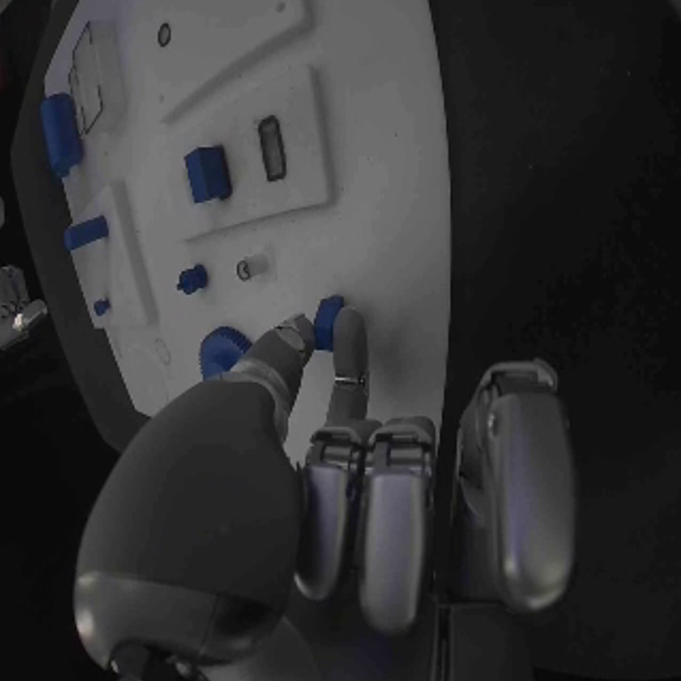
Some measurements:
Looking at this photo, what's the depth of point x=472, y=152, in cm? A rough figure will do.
approx. 11 cm
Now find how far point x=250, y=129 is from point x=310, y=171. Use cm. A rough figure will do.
approx. 4 cm
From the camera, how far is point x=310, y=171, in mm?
approx. 126 mm
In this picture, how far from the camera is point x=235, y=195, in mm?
approx. 146 mm
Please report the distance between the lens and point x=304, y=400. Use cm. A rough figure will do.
approx. 19 cm
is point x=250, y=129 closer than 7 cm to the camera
no
